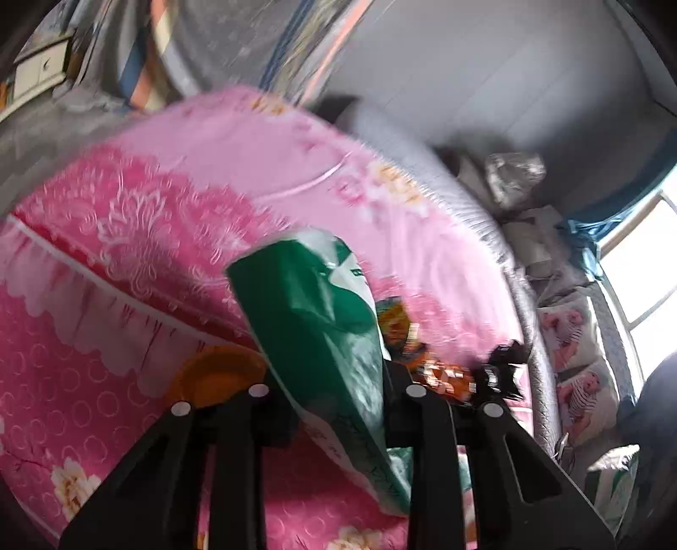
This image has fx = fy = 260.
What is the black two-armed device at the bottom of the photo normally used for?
It is normally used for grasping and moving objects.
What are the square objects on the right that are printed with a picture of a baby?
They appear to be cushions printed with a picture of a baby in striped clothing.
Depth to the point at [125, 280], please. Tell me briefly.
Along the camera's viewing axis, the point at [125, 280] is 12.7 cm out.
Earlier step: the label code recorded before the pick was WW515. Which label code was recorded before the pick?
WW515
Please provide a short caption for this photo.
Gripper above a pink floral cover
